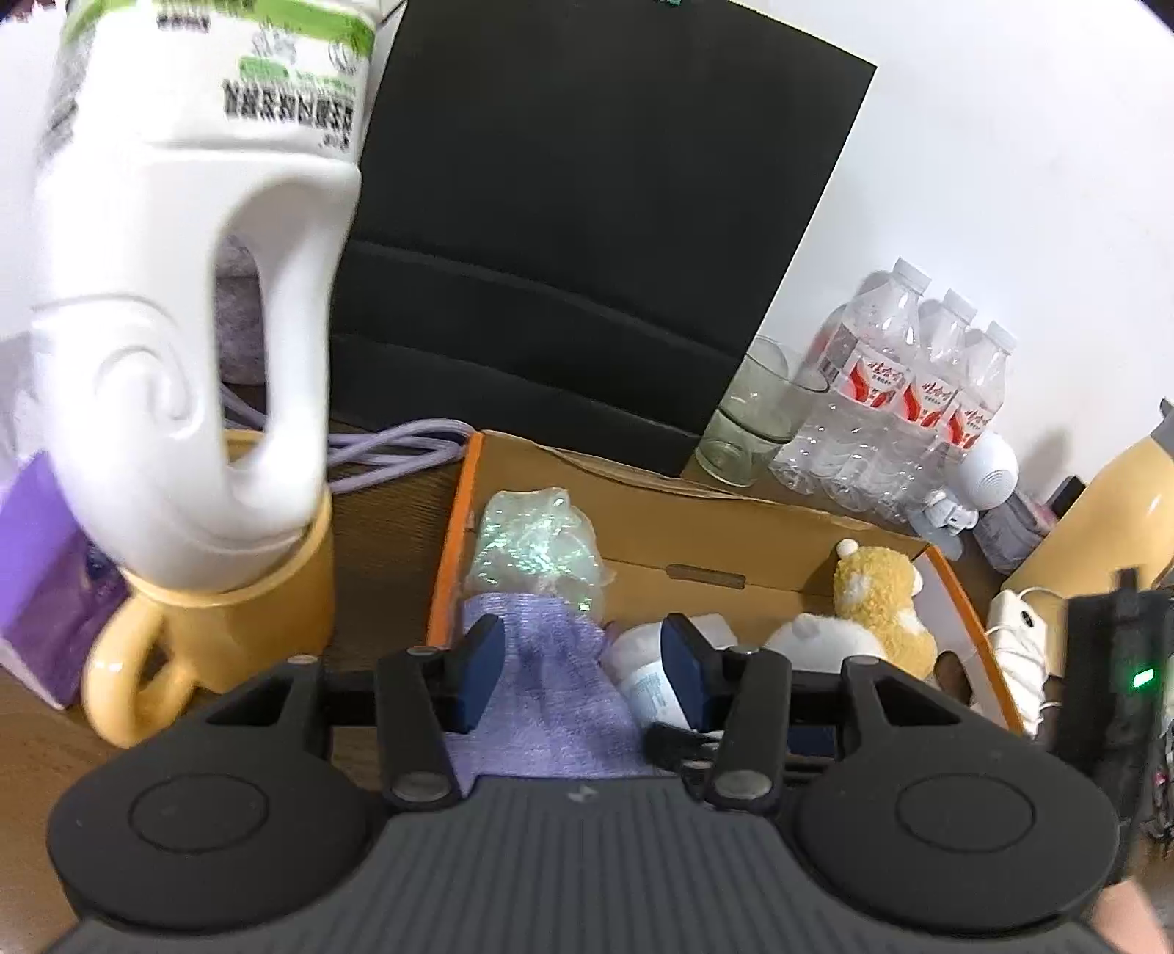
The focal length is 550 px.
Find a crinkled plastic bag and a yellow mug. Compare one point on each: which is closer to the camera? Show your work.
Crinkled plastic bag: at (536, 544), depth ≈ 25.2 cm
Yellow mug: at (218, 641), depth ≈ 16.4 cm
Depths: 16.4 < 25.2
Closer: yellow mug
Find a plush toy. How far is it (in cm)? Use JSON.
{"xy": [874, 588], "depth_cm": 30.3}
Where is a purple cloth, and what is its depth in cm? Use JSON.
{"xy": [556, 720], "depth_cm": 21.5}
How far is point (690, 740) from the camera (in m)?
0.20
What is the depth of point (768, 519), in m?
0.32
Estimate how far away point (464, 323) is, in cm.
31.4
